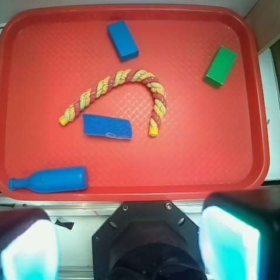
[request] What's the z-distance of the sponge located at <107, 126> from the camera, in centimetres? Answer in a sentence.
[reply] I'd estimate 26.4 centimeters.
[request] Let me know the depth of the tray located at <234, 169>. [centimetres] Answer in a sentence.
[reply] The depth is 28.8 centimeters.
[request] Is the camera more than 40 centimeters away from point <47, 27>?
[reply] nope
[request] Please tell me the depth of point <143, 83> as seen from the camera. [centimetres] Tell me briefly.
[reply] 29.2 centimeters.
[request] how far away is point <14, 194> from the camera in this shot
[centimetres] Tell me briefly.
[reply] Estimated at 25.7 centimeters.
